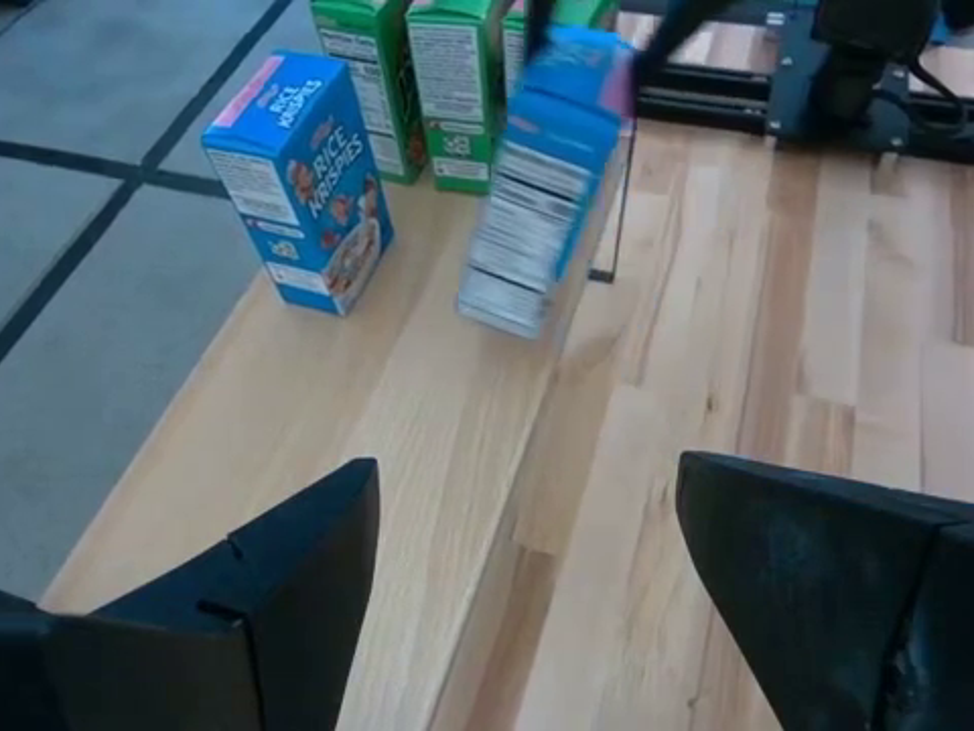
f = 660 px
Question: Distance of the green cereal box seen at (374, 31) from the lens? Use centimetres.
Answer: Around 35.3 cm.

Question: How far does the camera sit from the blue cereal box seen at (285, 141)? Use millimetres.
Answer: Depth: 294 mm.

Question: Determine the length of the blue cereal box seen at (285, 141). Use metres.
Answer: Maybe 0.132 m.

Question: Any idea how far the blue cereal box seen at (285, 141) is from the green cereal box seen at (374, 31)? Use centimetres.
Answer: Somewhere around 10.5 cm.

